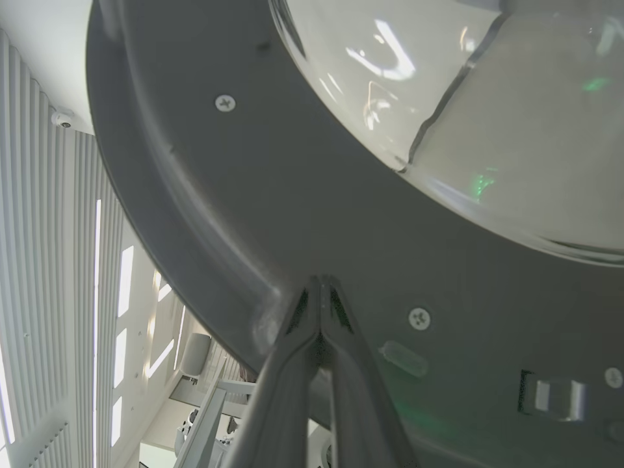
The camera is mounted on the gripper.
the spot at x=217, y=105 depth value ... 108mm.
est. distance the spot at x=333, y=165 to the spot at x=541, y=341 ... 89mm.
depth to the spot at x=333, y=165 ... 109mm.
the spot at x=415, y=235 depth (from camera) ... 107mm.
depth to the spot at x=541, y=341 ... 104mm.
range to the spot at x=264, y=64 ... 114mm.
